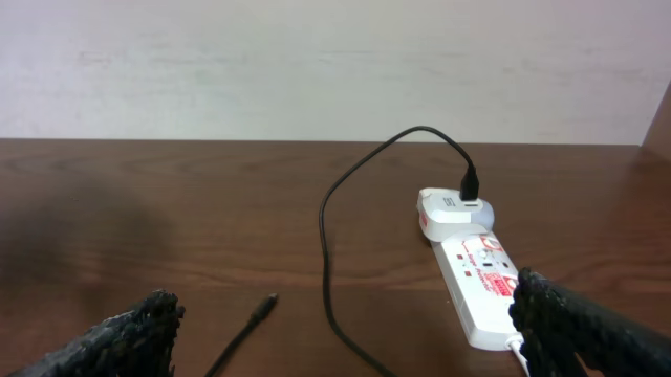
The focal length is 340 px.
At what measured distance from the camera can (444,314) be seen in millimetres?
292

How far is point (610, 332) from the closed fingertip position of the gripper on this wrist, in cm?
6.2

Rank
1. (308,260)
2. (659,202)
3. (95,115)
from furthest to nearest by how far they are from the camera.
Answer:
(95,115) > (659,202) > (308,260)

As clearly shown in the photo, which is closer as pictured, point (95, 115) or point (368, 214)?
point (368, 214)

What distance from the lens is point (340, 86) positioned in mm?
563

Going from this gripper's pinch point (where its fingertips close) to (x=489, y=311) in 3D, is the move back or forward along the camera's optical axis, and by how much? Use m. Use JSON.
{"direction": "forward", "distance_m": 0.163}

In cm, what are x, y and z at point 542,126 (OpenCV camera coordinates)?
(36.1, -10.4, 57.9)

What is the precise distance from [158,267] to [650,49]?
74.0 centimetres

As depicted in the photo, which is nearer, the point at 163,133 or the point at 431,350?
the point at 431,350

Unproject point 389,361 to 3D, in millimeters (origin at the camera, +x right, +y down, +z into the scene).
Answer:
(43, 132, 255)

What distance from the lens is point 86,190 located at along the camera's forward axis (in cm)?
45.6

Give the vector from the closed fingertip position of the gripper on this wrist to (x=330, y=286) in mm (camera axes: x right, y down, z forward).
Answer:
(-1, 58, 224)

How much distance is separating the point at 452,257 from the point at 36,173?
1.897 feet

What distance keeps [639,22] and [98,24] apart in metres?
0.82

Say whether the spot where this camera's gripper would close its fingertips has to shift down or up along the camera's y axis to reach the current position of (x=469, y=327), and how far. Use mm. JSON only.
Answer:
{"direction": "down", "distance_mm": 75}

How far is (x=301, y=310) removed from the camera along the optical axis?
0.966ft

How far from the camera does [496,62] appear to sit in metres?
0.53

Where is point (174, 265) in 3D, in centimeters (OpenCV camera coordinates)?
(-15.7, 7.9, 33.8)

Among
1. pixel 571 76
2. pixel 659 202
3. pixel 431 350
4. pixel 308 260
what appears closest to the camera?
pixel 431 350

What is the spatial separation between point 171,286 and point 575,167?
1.925ft

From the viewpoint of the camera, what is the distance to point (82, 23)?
53.3 centimetres

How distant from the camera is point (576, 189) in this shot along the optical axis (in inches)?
18.68

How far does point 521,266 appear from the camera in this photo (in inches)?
13.41

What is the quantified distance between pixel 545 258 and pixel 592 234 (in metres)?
0.09

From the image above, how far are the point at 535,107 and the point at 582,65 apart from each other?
87 millimetres

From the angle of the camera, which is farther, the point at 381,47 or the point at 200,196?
the point at 381,47

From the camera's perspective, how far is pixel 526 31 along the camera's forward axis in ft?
1.67
